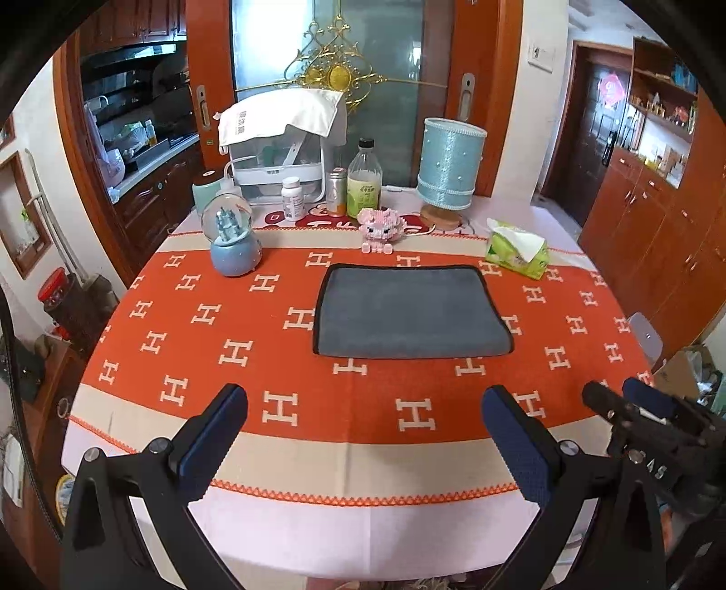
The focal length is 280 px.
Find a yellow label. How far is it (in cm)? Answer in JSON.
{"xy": [362, 186], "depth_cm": 53.2}
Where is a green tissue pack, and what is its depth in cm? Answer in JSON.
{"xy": [517, 250], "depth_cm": 46.8}
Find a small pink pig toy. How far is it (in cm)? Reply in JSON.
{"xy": [380, 224], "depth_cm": 50.8}
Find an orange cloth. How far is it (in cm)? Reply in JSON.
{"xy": [190, 318], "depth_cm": 42.6}
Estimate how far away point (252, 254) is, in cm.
48.3
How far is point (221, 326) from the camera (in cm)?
41.8
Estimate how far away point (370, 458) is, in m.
0.30
